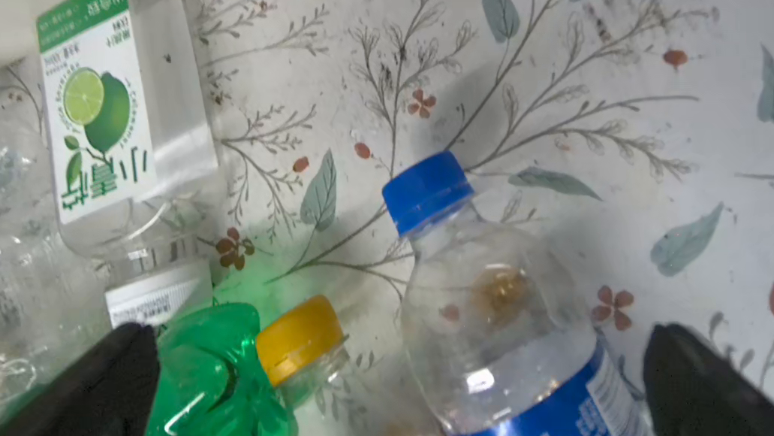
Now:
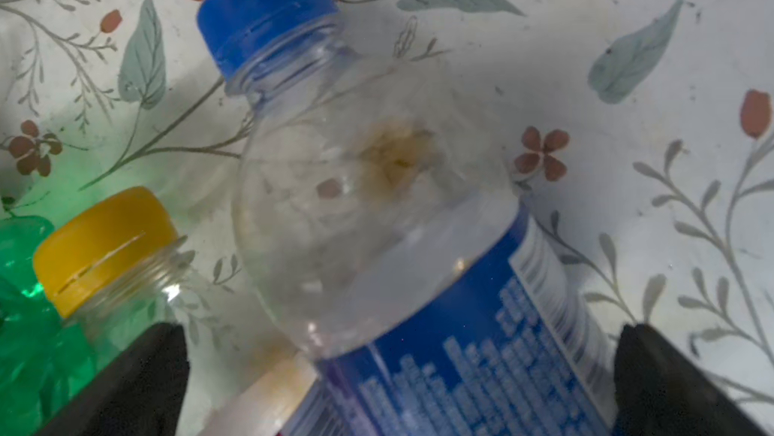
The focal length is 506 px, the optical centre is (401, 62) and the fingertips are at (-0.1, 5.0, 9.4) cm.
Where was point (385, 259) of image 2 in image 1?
[496, 370]
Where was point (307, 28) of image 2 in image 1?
[455, 204]
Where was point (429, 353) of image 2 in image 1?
out of view
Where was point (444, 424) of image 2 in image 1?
out of view
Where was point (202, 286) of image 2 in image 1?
[349, 374]
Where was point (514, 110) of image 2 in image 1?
[593, 271]
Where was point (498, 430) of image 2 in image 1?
out of view
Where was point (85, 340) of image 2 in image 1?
[286, 404]
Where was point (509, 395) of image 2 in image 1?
out of view
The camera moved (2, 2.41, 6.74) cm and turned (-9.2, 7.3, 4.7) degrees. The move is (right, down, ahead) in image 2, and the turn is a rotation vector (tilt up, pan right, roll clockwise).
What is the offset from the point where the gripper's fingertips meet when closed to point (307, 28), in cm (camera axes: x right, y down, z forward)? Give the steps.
Same point in image 1: (455, 204)
Lens distortion: small
Without the rotation = (455, 204) rotated by (9.2, -7.3, -4.7) degrees = (397, 117)
Disparity in x = 397 - 307 = 90 px
Pixels from centre = 397 - 401 = -4 px
Depth = (focal length × move right - pixels from centre × move ahead) / disparity = (506 × 2 - (-4) × 6.74) / 90 = (1012 - (-26.96)) / 90 = 1038.96 / 90 = 11.5 cm
Right of the camera = (x - centre x) × depth / focal length = (307 - 401) × 11.5 / 506 = -2.1 cm
Down from the camera = (y - centre y) × depth / focal length = (28 - 62) × 11.5 / 506 = -0.8 cm
From the fingertips = (right, down, depth) - fingertips = (-2.1, -0.8, 11.5) - (-0.1, 5.0, 9.4) = (-2.0, -5.8, 2.1) cm
Is that point where the fingertips would close? no
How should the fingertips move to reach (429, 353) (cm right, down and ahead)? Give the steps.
Same point in image 1: out of view, so can't triangulate
Depth ≈ 8.7 cm
Right of the camera ≈ 0.5 cm
Down from the camera ≈ 4.7 cm
From the fingertips = (right, down, depth) - fingertips = (0.5, 4.7, 8.7) - (-0.1, 5.0, 9.4) = (0.6, -0.3, -0.7) cm
Is that point where the fingertips would close? yes
